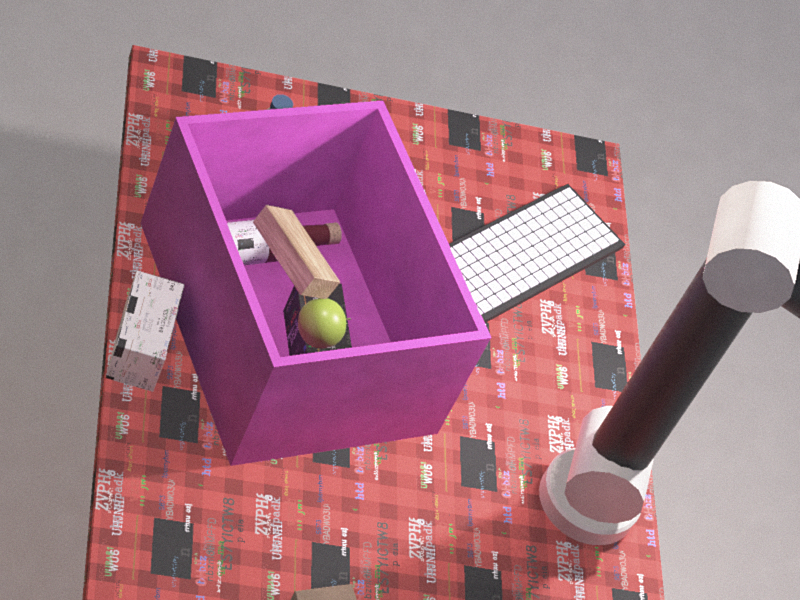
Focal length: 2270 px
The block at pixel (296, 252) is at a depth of 2.9 meters.
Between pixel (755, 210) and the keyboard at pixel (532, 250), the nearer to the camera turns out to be pixel (755, 210).
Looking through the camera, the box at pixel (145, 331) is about 2.9 meters away.
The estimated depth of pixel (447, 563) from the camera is 2.9 meters.
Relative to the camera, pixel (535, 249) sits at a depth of 3.3 meters.
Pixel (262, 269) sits 3.1 meters from the camera.
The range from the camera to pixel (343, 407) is 2.9 meters.
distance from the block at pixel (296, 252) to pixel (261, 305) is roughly 0.2 meters
